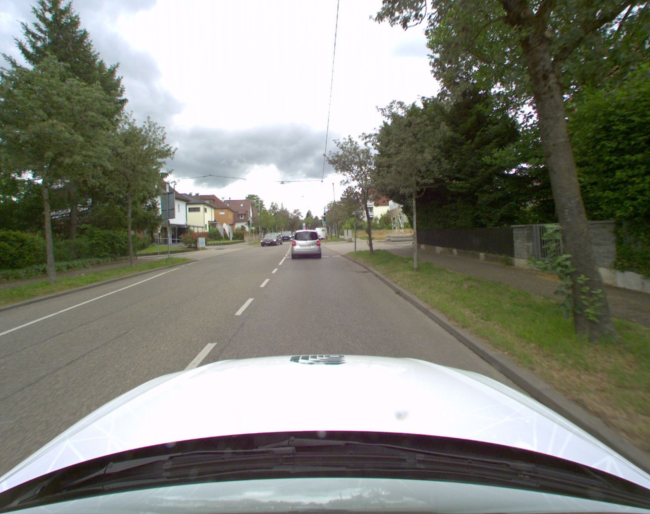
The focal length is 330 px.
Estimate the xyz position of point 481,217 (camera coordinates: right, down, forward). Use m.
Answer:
(5.69, -1.45, 12.27)

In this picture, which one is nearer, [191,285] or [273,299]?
[273,299]

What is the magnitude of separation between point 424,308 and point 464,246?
8373 mm

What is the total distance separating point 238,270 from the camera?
516 inches

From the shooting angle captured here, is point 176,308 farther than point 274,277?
No

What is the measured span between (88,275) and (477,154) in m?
14.7

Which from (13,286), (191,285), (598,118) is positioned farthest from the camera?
(13,286)

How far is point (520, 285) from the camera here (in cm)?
724

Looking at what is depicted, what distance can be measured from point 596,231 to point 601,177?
1.29 meters

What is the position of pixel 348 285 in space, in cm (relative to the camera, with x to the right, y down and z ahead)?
(64, 74, 925)

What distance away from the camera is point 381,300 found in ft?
23.6

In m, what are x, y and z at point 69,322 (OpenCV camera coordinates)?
(-4.61, 1.16, 5.93)

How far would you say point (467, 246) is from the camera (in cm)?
1337

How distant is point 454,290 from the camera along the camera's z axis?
697 cm

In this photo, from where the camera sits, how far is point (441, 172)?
12.2 metres

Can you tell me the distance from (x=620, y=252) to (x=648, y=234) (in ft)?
1.96

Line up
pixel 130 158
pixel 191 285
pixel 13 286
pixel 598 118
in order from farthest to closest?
pixel 130 158 > pixel 13 286 > pixel 191 285 > pixel 598 118

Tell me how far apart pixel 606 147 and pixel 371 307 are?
5.14 metres

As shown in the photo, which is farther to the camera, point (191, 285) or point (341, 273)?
point (341, 273)

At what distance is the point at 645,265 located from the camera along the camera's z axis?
20.3 feet

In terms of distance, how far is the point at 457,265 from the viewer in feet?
36.3

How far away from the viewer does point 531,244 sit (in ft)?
30.8

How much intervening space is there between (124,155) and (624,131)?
53.6ft
